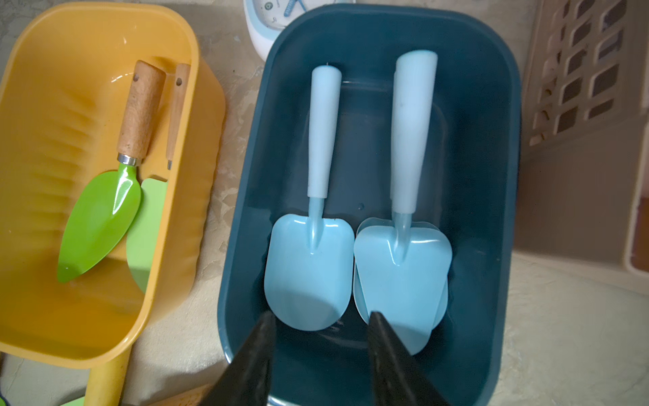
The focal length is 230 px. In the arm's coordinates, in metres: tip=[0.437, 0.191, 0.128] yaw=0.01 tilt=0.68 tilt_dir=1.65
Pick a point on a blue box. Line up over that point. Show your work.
Blue box: at (499, 175)
Going straight down, the gripper lands at: (328, 295)
Offset right in the picture ≈ 0.108 m
Offset up in the picture ≈ 0.076 m
Picture right, in the arm's axes = (cos(yaw), sin(yaw)) = (cos(0.01), sin(0.01)) = (1.000, 0.010)
Picture up, in the arm's axes = (-sin(yaw), cos(yaw)) = (-0.010, 1.000)
Move = offset right × picture right + offset up × picture up = 0.108 × (1.000, 0.010) + 0.076 × (-0.010, 1.000) = (0.107, 0.077) m
Goal = tip + move = (0.437, 0.191) + (0.107, 0.077) = (0.544, 0.268) m
Distance to move = √(0.107² + 0.077²) = 0.132 m
Lined up before the move (within 0.02 m)? 0.132 ≥ 0.02, so no
